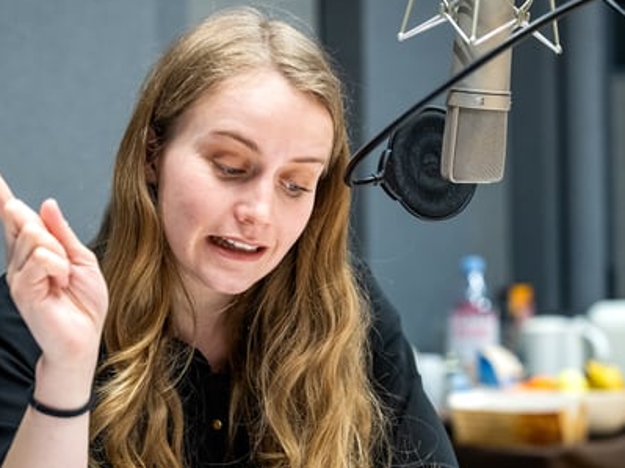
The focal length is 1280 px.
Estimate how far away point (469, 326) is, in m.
3.45
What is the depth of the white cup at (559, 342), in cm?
347.1
